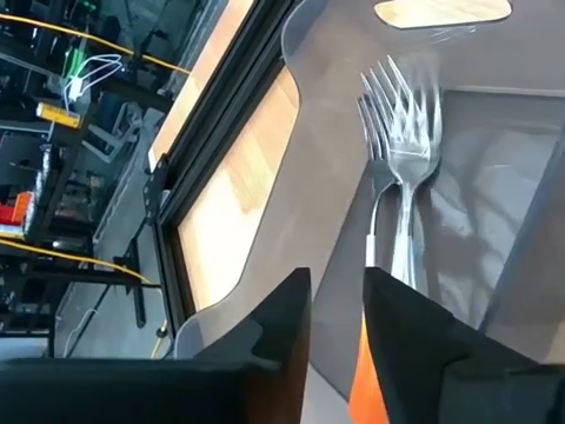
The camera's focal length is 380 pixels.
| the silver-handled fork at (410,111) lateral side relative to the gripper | right |
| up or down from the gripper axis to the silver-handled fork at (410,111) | up |
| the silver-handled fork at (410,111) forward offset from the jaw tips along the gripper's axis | 11.0 centimetres |
